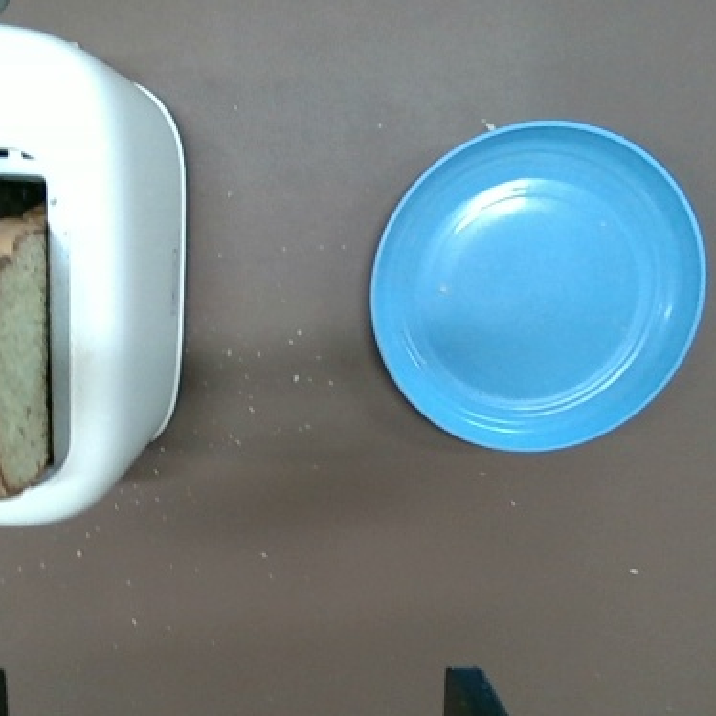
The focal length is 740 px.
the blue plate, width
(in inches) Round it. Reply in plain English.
About 8 inches, judging by the image.
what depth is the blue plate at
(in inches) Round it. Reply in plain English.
18 inches, roughly.
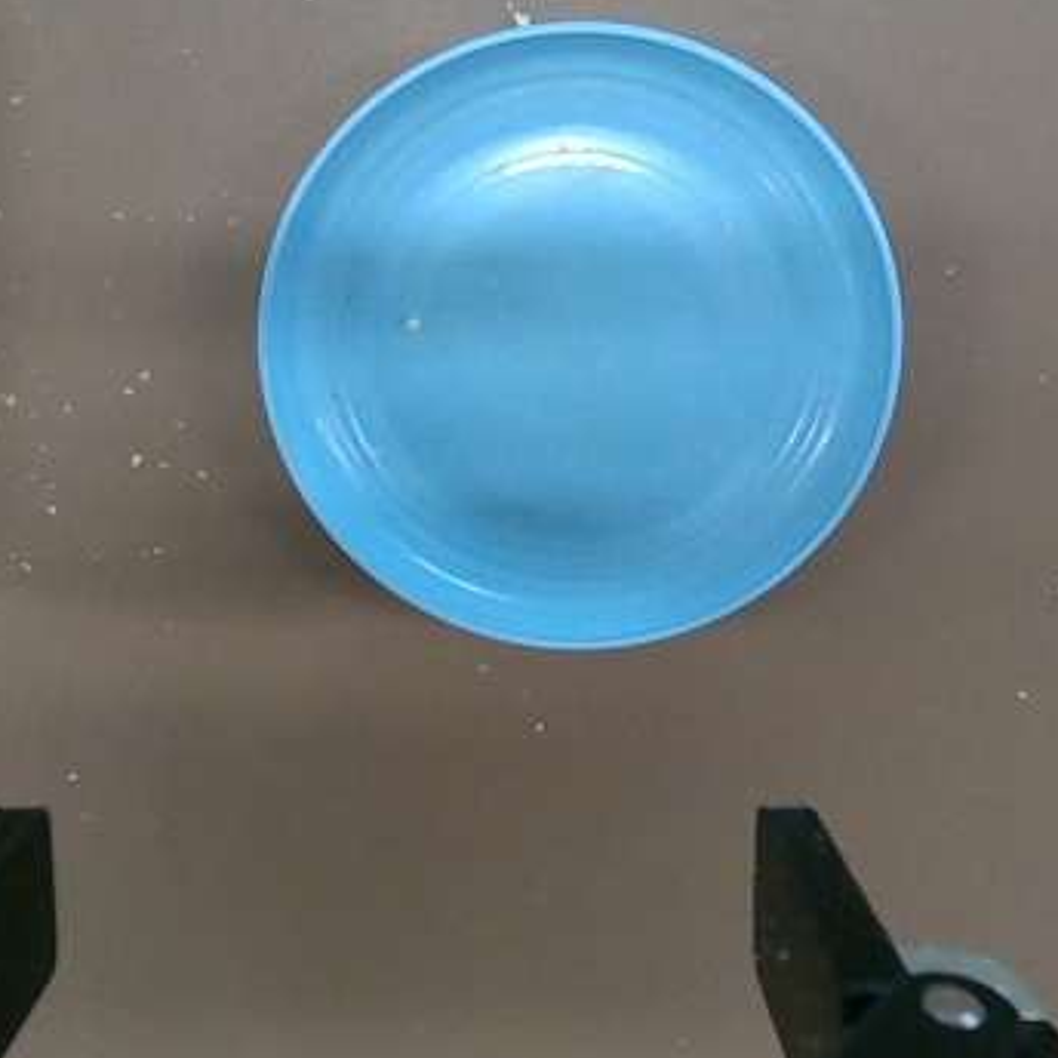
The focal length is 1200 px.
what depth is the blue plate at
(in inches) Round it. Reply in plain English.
15 inches, roughly.
